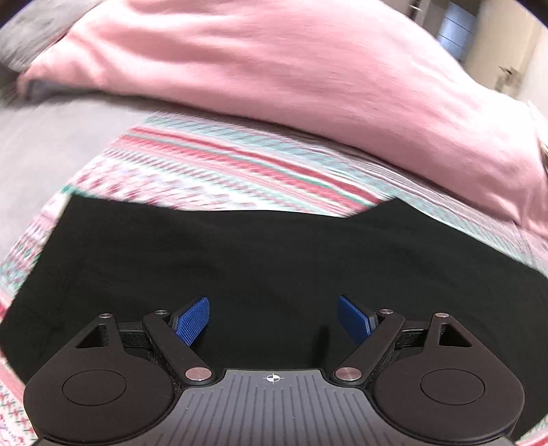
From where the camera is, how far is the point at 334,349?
0.571 ft

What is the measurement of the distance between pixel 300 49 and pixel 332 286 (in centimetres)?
32.1

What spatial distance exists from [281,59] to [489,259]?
16.29 inches

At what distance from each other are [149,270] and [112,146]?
0.23 metres

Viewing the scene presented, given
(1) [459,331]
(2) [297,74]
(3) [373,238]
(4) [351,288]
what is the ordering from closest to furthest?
(1) [459,331], (4) [351,288], (3) [373,238], (2) [297,74]

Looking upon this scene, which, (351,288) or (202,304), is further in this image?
(351,288)

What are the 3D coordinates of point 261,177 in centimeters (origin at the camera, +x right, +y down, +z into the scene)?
(-1.5, -6.9, 29.3)

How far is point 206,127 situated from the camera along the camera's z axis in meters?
0.34

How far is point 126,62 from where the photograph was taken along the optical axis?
33.6 centimetres

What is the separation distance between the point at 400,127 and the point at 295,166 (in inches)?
6.74

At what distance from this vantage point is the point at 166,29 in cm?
30.4

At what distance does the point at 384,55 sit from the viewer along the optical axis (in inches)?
11.25

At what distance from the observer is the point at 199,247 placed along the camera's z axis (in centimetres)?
20.4

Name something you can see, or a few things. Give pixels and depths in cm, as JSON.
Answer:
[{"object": "patterned bedsheet", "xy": [239, 172], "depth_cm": 29.2}, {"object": "black pants", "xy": [274, 260], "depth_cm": 21.0}, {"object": "pink blanket", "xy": [274, 68], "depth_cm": 30.8}]

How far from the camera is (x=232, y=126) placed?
35.5 cm

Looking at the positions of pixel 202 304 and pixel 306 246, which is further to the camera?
pixel 306 246

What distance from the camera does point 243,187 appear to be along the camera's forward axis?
0.905 feet

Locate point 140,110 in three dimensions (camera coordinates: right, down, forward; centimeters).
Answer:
(-23.1, -21.8, 36.0)
